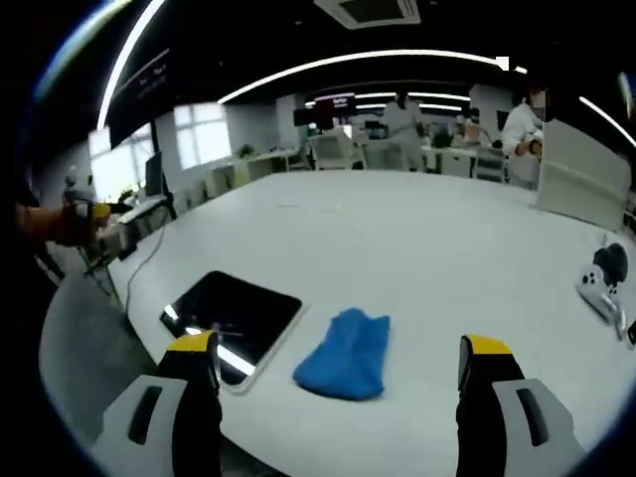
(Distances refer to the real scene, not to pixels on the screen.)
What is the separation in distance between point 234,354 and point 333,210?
489mm

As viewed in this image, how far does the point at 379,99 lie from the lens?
477.6cm

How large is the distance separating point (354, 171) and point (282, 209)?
0.646 m

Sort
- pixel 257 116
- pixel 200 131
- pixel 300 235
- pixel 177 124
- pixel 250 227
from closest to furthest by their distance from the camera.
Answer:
1. pixel 300 235
2. pixel 250 227
3. pixel 177 124
4. pixel 200 131
5. pixel 257 116

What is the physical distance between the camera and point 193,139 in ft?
13.049

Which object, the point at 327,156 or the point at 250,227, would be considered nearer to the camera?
the point at 250,227

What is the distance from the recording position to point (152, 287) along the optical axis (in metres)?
0.349

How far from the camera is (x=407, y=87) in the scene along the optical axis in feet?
13.706

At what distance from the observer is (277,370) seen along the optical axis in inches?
7.97

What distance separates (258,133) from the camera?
5540 millimetres

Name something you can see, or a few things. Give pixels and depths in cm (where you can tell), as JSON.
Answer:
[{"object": "blue cleaning cloth", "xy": [347, 354], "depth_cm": 19.6}, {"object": "mirror", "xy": [234, 313]}]

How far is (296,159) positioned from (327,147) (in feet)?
7.926

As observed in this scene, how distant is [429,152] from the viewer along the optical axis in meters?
2.462

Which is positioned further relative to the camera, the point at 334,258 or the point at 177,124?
the point at 177,124

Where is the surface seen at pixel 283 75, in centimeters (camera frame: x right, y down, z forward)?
(-117.3, -430.3, 398.5)

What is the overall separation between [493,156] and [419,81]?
366.4 centimetres

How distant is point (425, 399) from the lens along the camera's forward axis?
0.489ft

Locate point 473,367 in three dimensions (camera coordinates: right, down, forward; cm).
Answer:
(6.1, 5.2, 6.1)
